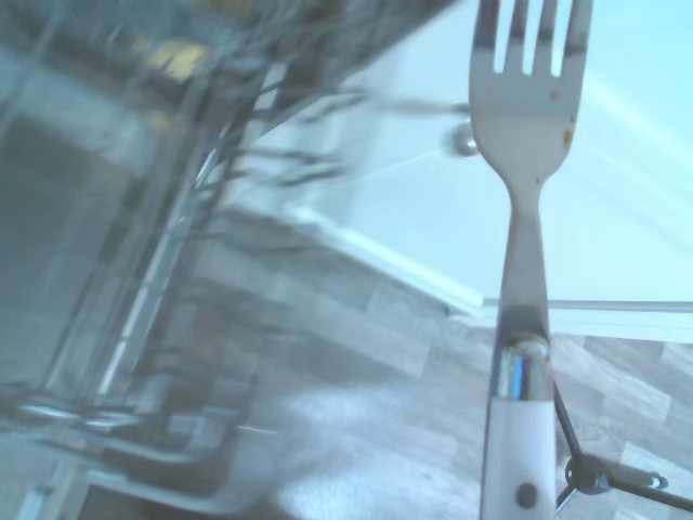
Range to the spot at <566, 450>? I'd say 1.24 m.
